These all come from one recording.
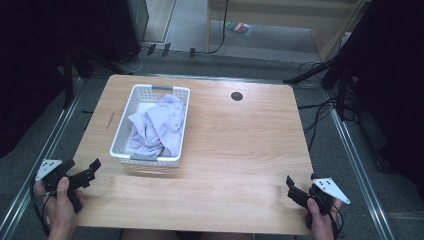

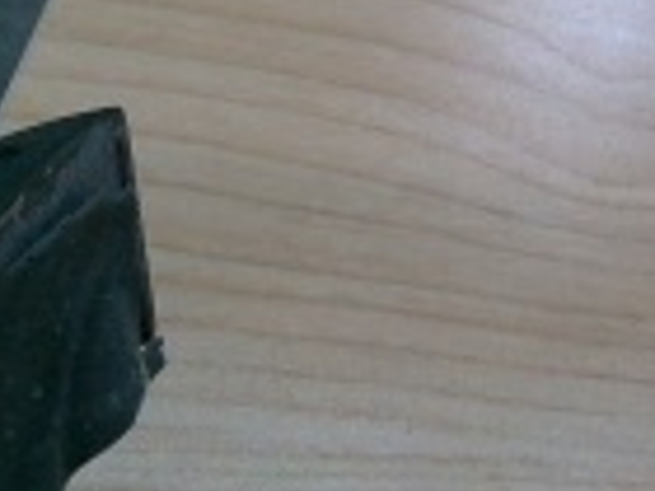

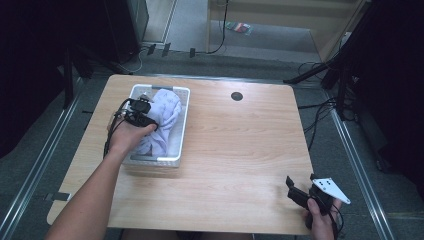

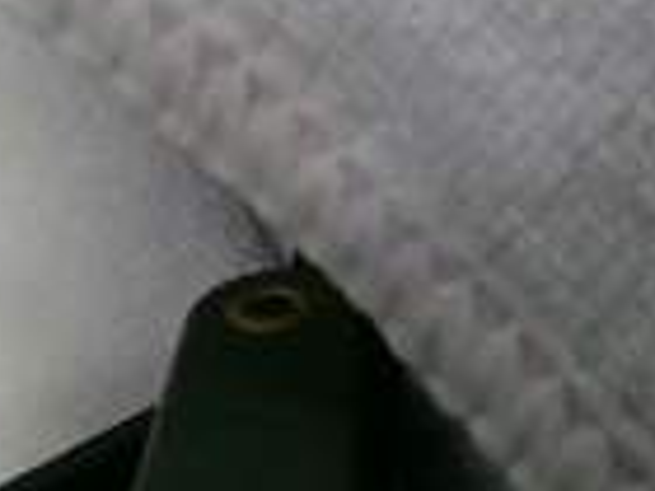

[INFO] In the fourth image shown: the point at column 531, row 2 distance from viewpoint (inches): 2.4
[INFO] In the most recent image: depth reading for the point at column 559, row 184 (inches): 2.4
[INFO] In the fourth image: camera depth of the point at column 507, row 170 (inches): 2.4
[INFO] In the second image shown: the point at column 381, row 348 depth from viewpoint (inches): 5.3
